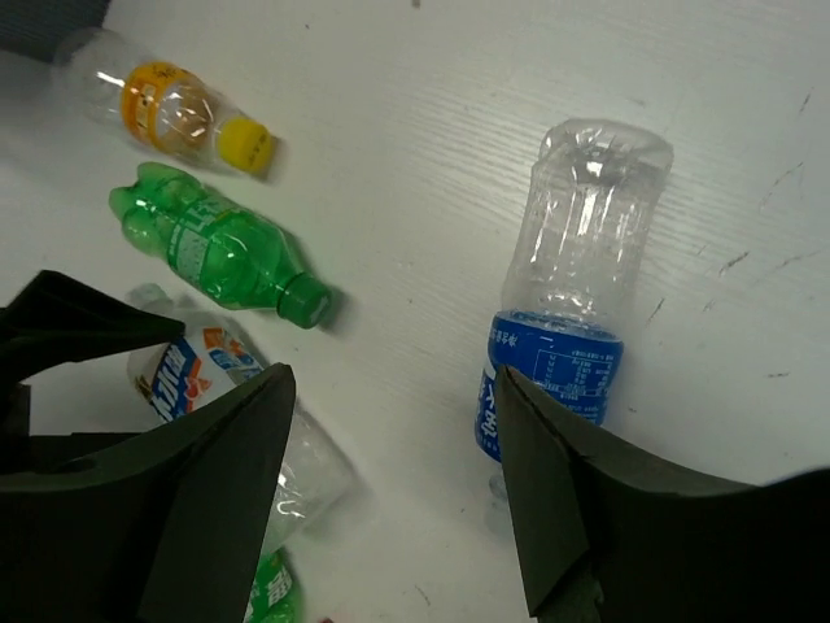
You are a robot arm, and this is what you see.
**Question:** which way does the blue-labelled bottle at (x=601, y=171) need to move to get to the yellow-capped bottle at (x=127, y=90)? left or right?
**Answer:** left

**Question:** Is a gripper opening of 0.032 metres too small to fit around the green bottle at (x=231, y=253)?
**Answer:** yep

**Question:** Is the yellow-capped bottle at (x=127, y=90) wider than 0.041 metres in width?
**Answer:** yep

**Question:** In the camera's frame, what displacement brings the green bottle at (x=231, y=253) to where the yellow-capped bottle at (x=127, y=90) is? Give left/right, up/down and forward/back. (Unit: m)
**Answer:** left 0.074, up 0.107, forward 0.019

